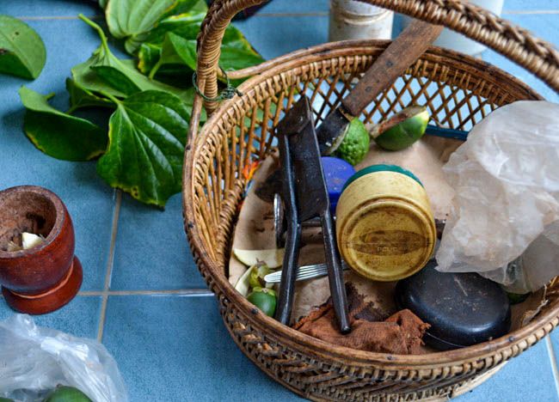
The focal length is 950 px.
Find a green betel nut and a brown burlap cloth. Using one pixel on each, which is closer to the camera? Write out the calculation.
Green betel nut: at (402, 129), depth ≈ 74.3 cm
Brown burlap cloth: at (367, 326), depth ≈ 63.1 cm
Compare the depths: 63.1 < 74.3
Closer: brown burlap cloth
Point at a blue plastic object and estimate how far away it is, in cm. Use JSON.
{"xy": [335, 178], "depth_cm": 70.9}
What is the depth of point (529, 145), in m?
0.63
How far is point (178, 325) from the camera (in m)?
0.73
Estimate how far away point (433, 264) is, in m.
0.67
